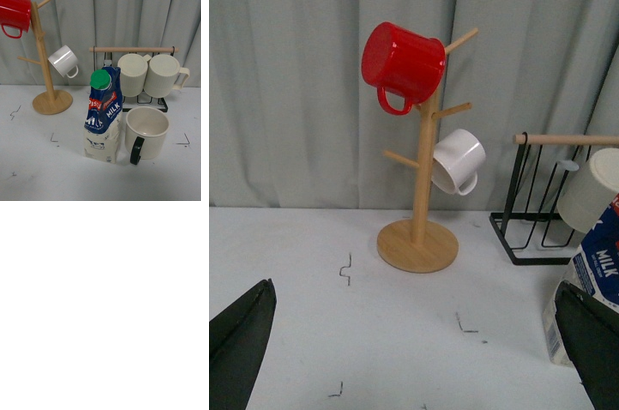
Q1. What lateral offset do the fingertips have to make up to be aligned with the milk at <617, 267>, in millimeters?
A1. 201 right

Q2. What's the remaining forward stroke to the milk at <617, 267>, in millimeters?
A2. 155

